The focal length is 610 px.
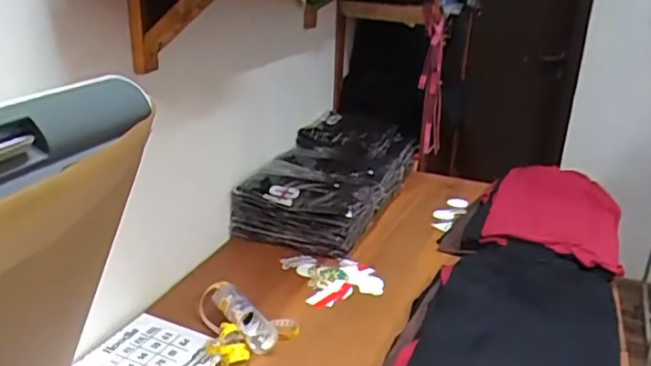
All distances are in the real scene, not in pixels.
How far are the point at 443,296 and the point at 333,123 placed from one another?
32.66 inches

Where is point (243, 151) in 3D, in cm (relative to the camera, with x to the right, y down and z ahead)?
(-20.2, -7.8, 151.2)

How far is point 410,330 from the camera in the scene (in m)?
1.122

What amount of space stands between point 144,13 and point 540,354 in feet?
3.103

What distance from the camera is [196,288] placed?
53.80 inches

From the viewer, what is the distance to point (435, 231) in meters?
1.632

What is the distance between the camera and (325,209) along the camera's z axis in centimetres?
142.0

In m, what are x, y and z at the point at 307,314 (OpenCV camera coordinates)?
(-0.036, 0.262, 1.224)

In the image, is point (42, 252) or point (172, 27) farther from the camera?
point (172, 27)

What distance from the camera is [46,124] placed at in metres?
0.647

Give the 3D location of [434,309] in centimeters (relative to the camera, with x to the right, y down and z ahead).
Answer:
(20.4, 23.6, 114.2)

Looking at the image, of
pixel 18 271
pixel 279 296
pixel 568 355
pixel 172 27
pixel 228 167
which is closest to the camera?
pixel 18 271

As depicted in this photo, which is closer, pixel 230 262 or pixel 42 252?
pixel 42 252

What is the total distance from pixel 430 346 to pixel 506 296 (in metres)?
0.298

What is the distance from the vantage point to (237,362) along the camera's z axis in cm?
104.7

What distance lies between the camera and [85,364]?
3.414 ft

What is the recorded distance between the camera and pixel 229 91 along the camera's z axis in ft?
4.498

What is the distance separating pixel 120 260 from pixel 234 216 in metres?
0.279

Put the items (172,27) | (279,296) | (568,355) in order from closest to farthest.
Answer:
(172,27)
(568,355)
(279,296)

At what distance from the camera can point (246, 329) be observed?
3.707 feet

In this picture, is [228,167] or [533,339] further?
[228,167]

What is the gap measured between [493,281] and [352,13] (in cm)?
113.2

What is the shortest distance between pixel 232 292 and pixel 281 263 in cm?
25.9
